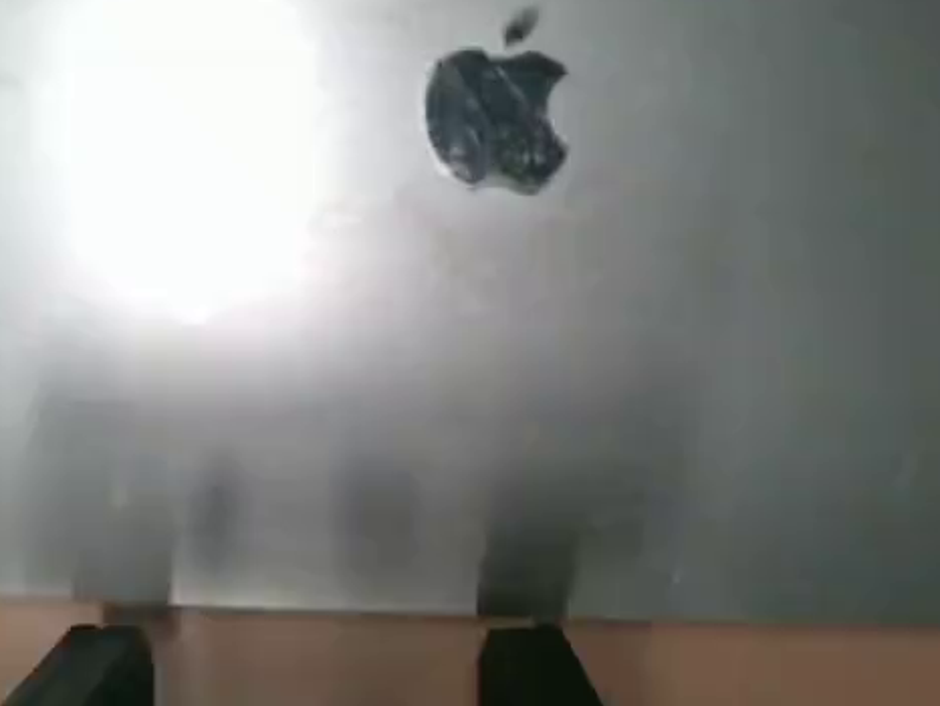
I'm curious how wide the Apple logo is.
2.6 cm

